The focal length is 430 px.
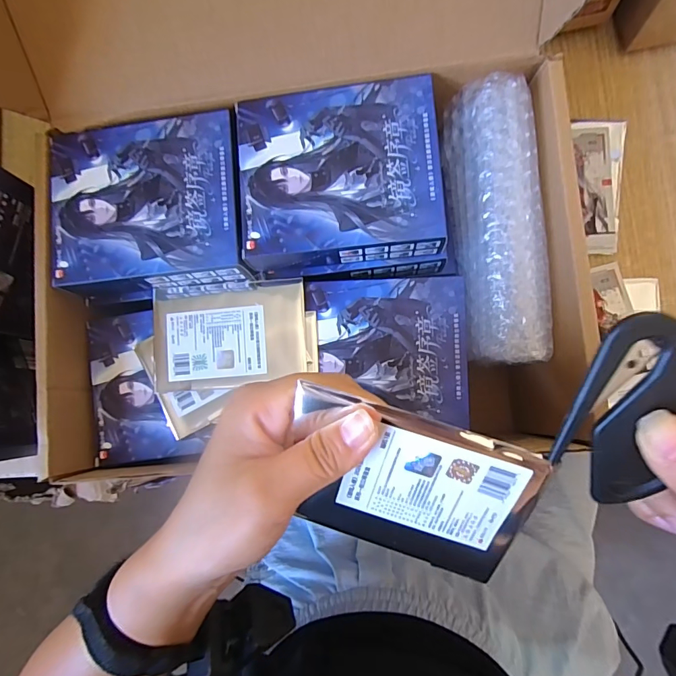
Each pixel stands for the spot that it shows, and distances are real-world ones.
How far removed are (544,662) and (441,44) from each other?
1.685ft

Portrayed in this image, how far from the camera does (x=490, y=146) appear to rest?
256 mm

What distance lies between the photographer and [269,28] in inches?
10.05

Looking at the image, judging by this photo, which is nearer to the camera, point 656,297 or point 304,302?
point 304,302

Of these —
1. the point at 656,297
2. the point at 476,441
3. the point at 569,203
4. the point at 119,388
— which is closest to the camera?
the point at 476,441

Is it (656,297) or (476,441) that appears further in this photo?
(656,297)

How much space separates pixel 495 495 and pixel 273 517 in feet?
0.279

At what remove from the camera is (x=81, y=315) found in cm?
28.7

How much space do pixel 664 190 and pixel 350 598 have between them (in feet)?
1.403

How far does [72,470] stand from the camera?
0.261m

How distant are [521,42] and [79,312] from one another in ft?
1.047

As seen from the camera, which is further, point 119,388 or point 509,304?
point 119,388

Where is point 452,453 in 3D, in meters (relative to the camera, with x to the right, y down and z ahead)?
(0.043, 0.044, 0.161)

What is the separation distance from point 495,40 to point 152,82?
204 millimetres

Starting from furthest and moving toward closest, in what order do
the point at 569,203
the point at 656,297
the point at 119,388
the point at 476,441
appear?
the point at 656,297, the point at 119,388, the point at 569,203, the point at 476,441

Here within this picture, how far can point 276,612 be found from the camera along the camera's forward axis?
0.778 feet

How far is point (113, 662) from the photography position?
19.5 centimetres

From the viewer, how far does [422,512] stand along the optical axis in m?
0.174

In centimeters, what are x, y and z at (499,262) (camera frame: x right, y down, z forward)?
(9.3, -4.3, 25.4)

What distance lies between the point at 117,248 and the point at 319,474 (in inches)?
7.90

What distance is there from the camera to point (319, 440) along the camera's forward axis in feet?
0.519

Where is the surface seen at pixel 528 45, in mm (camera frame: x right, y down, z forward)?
(109, -167, 258)

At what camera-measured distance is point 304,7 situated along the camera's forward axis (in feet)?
0.821
